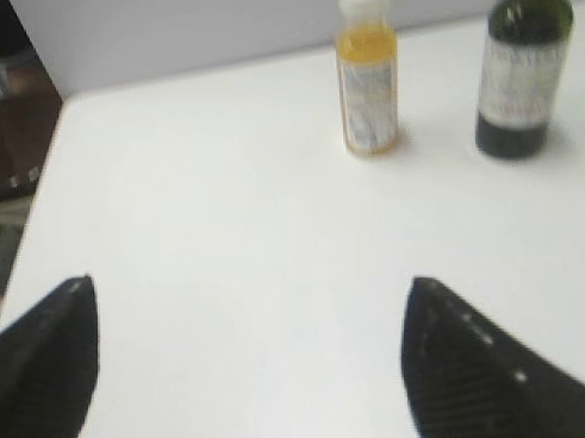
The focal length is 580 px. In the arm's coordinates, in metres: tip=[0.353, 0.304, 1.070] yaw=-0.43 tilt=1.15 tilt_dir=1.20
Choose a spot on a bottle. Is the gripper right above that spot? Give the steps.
Bottle: pixel (528, 22)
Going straight down, the gripper lands: below the picture
Gap right in the picture ≈ 0.176 m
Gap up in the picture ≈ 0.285 m
Picture right, in the arm's axes = (cos(yaw), sin(yaw)) = (cos(-0.43), sin(-0.43)) = (0.909, -0.417)
Picture up, in the arm's axes = (-sin(yaw), cos(yaw)) = (0.417, 0.909)
Move = gap right × picture right + gap up × picture up = 0.176 × (0.909, -0.417) + 0.285 × (0.417, 0.909) = (0.279, 0.186) m
Goal = tip + move = (0.353, 0.304) + (0.279, 0.186) = (0.632, 0.490) m
Distance to move = √(0.279² + 0.186²) = 0.335 m
Lined up (within 0.02 m)? 0.335 ≥ 0.02, so no
